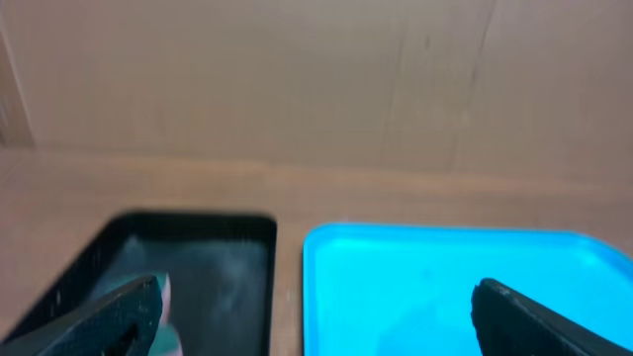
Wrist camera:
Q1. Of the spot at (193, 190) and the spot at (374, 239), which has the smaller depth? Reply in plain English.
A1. That would be the spot at (374, 239).

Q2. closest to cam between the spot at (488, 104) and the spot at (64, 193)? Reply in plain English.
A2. The spot at (64, 193), it seems.

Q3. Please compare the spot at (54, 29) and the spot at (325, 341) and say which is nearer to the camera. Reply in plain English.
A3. Closer: the spot at (325, 341)

